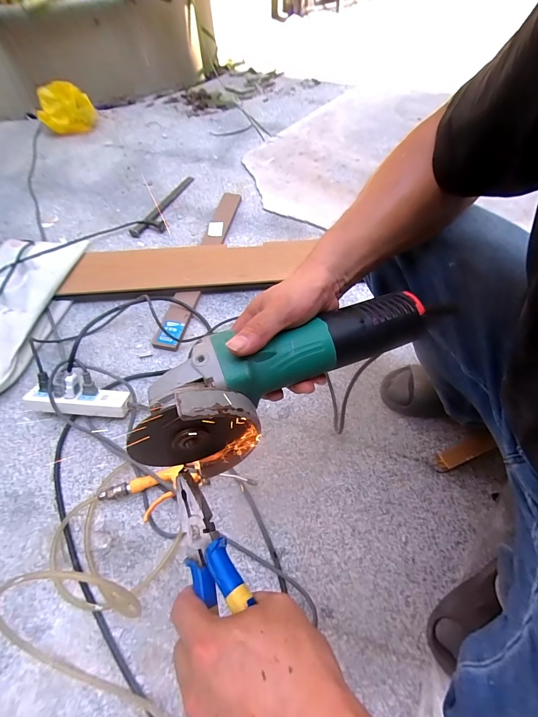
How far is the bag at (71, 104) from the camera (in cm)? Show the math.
Endpoints: (36, 113), (97, 113)
Physical size: about 24.3 cm
Size in pixels = 97 - 36 = 61 px
Focal length: about 320 px
Depth = focal length * physical size / size in pixels = 320 * 24.3 / 61 = 127.5 cm
